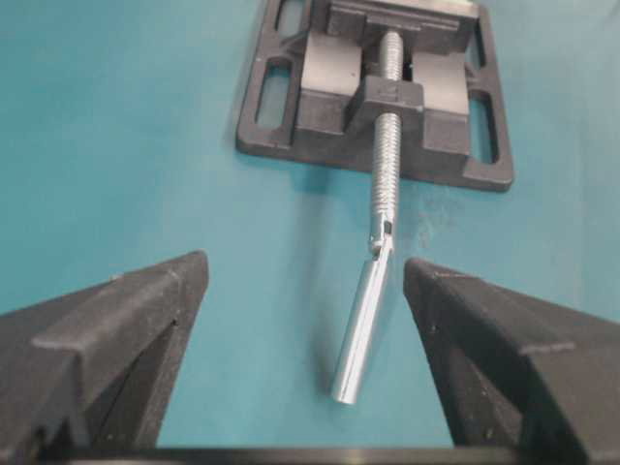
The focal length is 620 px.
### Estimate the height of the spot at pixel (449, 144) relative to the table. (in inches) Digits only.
1.1

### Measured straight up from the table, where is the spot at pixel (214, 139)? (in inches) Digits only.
0.0

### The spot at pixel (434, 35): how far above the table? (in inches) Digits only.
1.6

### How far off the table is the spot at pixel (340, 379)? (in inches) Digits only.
0.8

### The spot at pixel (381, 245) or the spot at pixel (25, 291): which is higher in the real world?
spot at pixel (381, 245)

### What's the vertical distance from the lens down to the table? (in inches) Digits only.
10.6

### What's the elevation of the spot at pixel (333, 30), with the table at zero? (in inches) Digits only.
1.3

